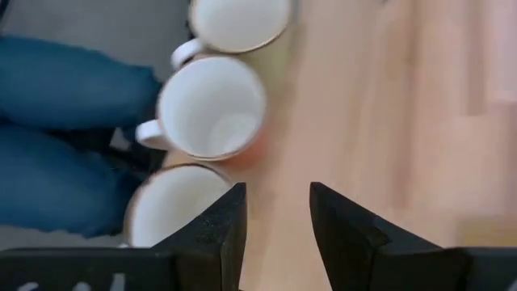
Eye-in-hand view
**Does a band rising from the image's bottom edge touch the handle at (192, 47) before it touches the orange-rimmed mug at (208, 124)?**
no

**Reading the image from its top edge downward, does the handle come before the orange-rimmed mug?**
yes

